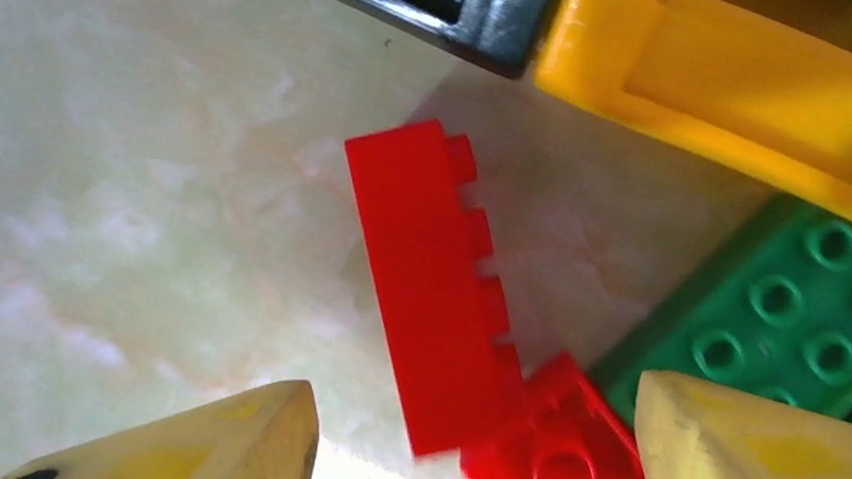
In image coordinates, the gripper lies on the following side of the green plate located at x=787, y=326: left.
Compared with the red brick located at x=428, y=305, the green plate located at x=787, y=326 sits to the right in the photo.
